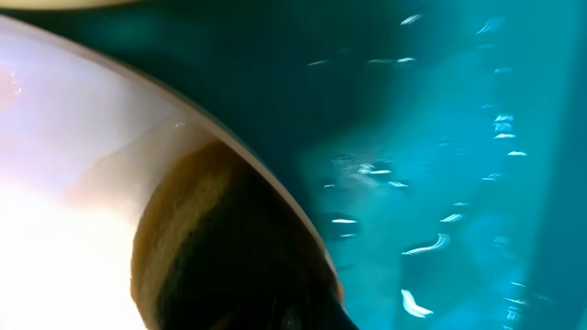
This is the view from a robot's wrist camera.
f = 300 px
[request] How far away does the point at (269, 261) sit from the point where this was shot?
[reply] approx. 0.080 metres
